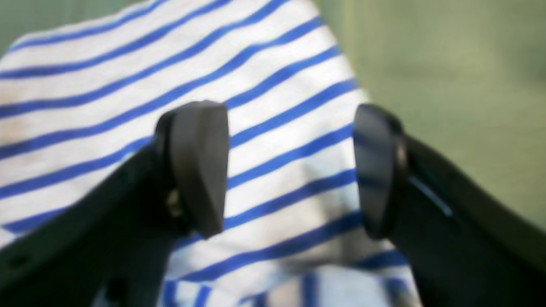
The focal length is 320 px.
- Give me the depth of the striped t-shirt at [120, 87]. Roughly is fine.
- 169 millimetres
- What's the distance to the surface at [486, 162] from the camera position? Roughly is fine.
- 124 millimetres
- Estimate the camera's range to the surface at [331, 6]. Roughly is fine.
- 153 millimetres
- What's the length of the vector from the striped t-shirt at [120, 87] to the surface at [55, 205]? Roughly is fine.
- 65 millimetres
- Camera distance of the surface at [475, 264]? Roughly is fine.
- 59 millimetres
- How long would a straight line from the surface at [475, 264] to the surface at [337, 41] be? Roughly is fine.
- 116 millimetres
- The surface at [55, 205] is how far from the camera? Roughly is fine.
- 158 millimetres
- Camera distance of the surface at [337, 41]? Roughly is fine.
- 148 millimetres
